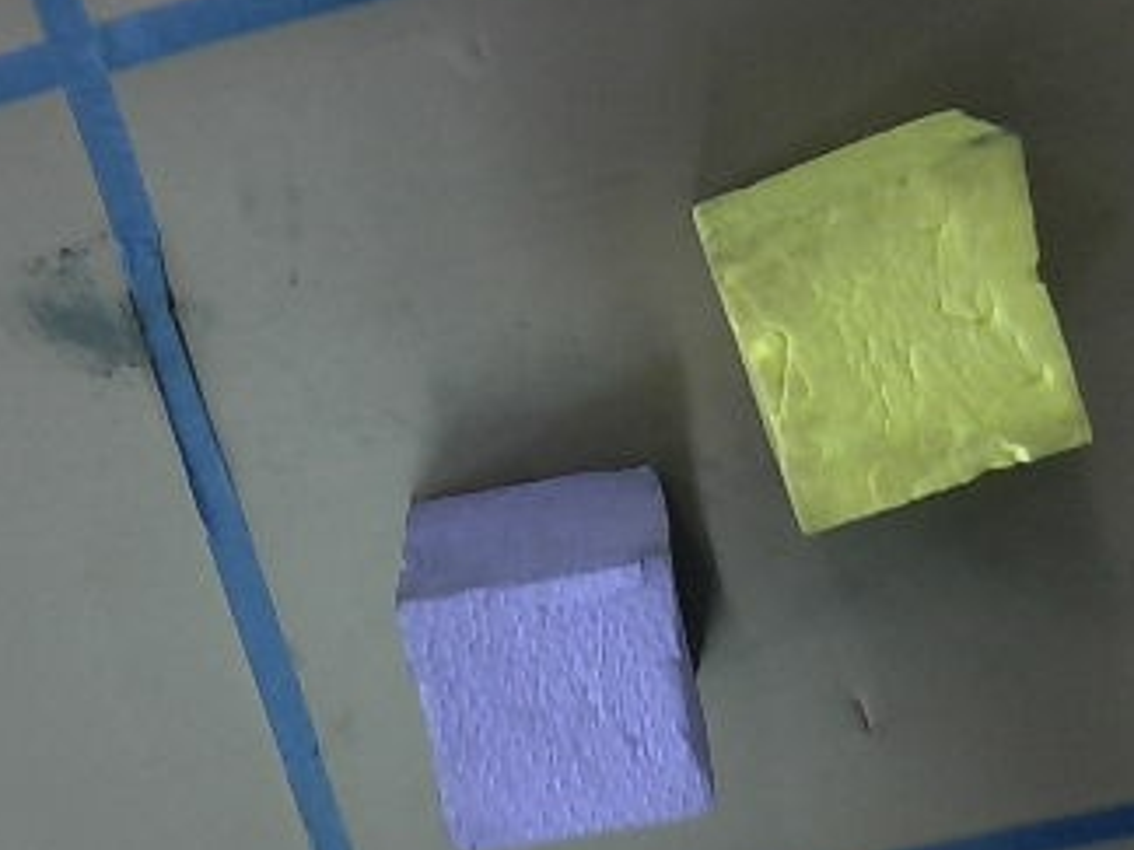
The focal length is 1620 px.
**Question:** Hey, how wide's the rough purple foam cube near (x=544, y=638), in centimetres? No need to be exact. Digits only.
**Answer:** 5

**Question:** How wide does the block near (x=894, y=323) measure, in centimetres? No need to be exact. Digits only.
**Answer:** 6

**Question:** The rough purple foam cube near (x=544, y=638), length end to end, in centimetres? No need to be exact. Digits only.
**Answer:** 8

